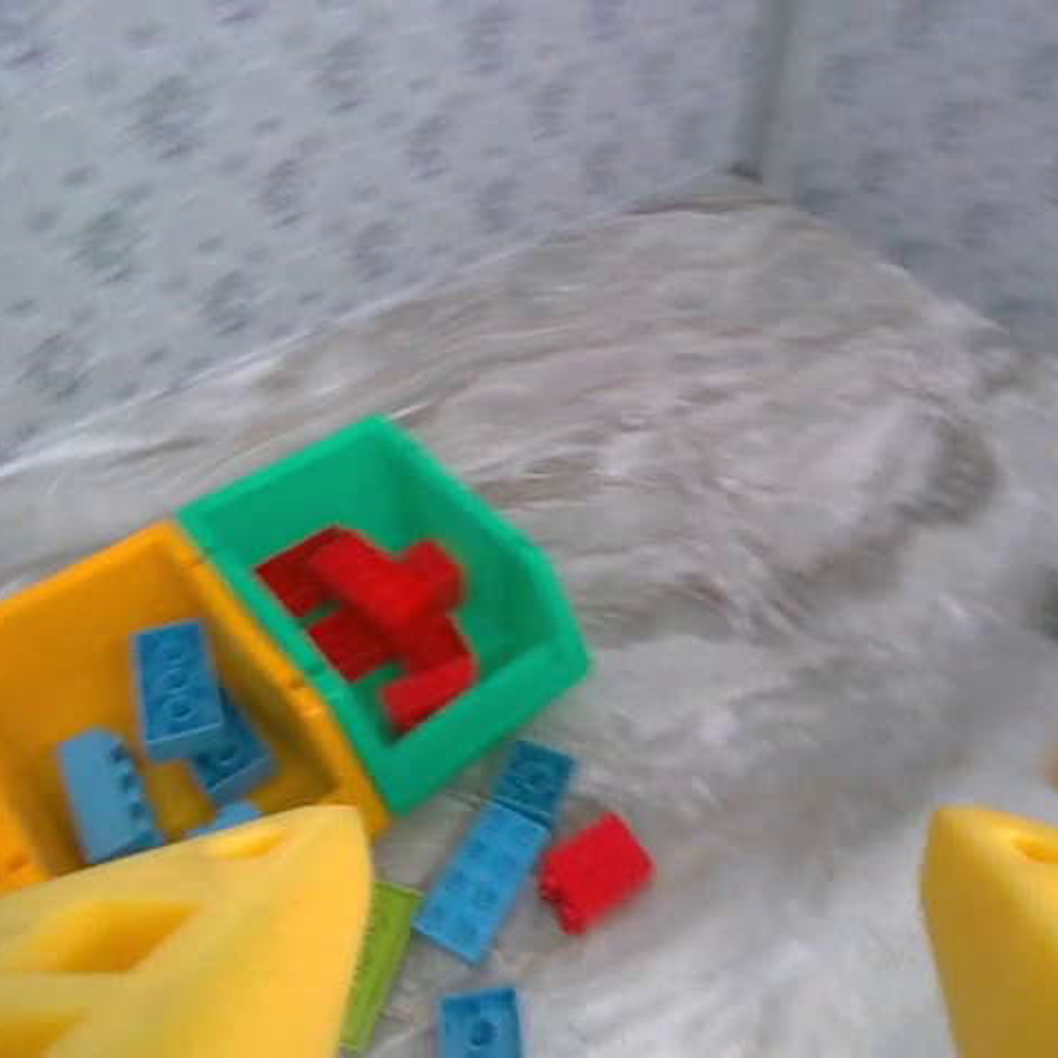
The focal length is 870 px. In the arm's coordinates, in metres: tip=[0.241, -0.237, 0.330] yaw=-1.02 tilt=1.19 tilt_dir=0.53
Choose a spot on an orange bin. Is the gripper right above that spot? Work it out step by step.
Orange bin: pixel (49, 664)
Going straight down, the gripper lands: below the picture
Error right in the picture ~ -0.268 m
Error up in the picture ~ 0.189 m
Picture right, in the arm's axes = (cos(yaw), sin(yaw)) = (cos(-1.02), sin(-1.02)) = (0.523, -0.852)
Picture up, in the arm's axes = (-sin(yaw), cos(yaw)) = (0.852, 0.523)
Move = error right * picture right + error up * picture up = -0.268 * (0.523, -0.852) + 0.189 * (0.852, 0.523) = (0.021, 0.327) m
Goal = tip + move = (0.241, -0.237) + (0.021, 0.327) = (0.262, 0.090) m
Length of the move = sqrt(0.021**2 + 0.327**2) = 0.328 m
Lined up (within 0.02 m)? 0.328 >= 0.02, so no
